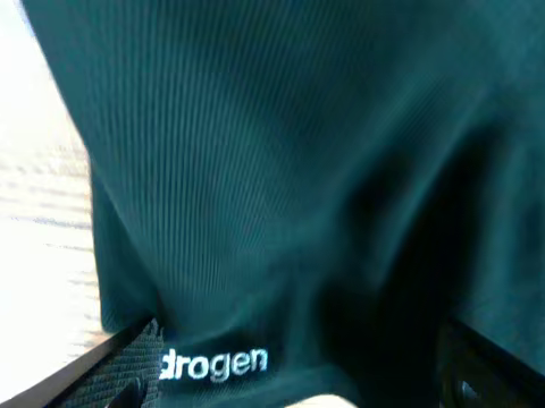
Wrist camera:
Operator: Estimate the distance between the camera and the point at (38,24).
Robot: About 0.076 m.
Operator: Estimate the distance between the camera and the point at (274,95).
Robot: About 0.086 m.
Operator: Estimate the distance between the camera and the point at (231,281).
Robot: About 0.110 m.
Operator: Estimate the distance between the camera and the point at (437,138).
Robot: About 0.102 m.
Operator: Estimate the distance between the camera and the point at (151,339).
Robot: About 0.093 m.
Operator: Estimate the distance between the camera and the point at (181,42).
Robot: About 0.075 m.
